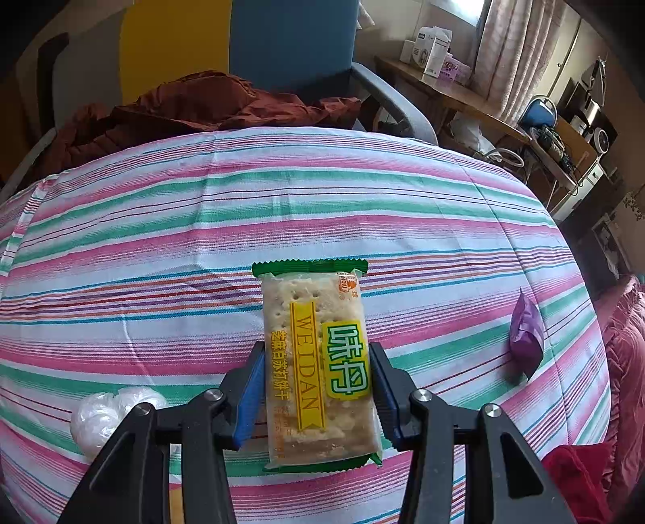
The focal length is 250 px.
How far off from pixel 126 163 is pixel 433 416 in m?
0.36

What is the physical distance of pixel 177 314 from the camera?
0.15 metres

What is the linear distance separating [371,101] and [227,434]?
1216mm

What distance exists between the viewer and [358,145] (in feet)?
0.88

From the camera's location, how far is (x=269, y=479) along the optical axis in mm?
106

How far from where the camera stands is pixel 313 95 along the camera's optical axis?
63.0 centimetres

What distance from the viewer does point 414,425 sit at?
6.5 centimetres

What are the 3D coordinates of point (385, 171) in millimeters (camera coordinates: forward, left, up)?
(249, -76, 122)

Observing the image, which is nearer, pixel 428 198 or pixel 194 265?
pixel 194 265

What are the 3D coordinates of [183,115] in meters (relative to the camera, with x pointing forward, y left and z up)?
(0.289, 0.214, 0.269)

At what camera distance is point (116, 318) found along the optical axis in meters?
0.14

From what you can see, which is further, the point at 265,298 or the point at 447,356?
the point at 447,356

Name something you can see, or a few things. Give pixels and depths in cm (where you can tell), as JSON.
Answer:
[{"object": "purple pouch", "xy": [526, 335], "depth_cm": 14.1}, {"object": "white plastic ball", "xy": [109, 415]}, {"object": "striped tablecloth", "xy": [282, 202], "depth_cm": 20.5}, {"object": "cracker packet", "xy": [319, 363], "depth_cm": 10.2}]

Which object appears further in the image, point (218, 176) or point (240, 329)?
point (218, 176)

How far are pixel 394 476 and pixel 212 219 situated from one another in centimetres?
23.0

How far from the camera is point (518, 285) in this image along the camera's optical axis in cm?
19.9

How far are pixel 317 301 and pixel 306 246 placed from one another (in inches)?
3.16

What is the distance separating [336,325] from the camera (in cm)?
10.8
